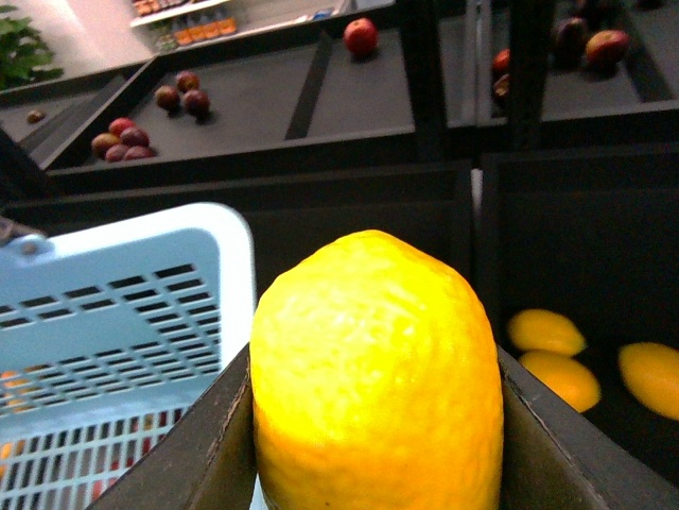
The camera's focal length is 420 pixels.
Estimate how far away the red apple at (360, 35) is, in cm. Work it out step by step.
Real span: about 9.9 cm
Edges: (353, 21), (370, 55)
Span in the image = sqrt((370 - 353)^2 + (55 - 21)^2) = 38 px
Depth = focal length * real span / span in the image = 420 * 9.9 / 38 = 109.4 cm
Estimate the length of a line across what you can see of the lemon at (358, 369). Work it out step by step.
Real span: about 4.6 cm
Edges: (250, 369), (499, 369)
Span in the image = 499 - 250 = 249 px
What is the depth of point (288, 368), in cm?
7.2
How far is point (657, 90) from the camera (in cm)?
75.0
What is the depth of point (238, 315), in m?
0.194
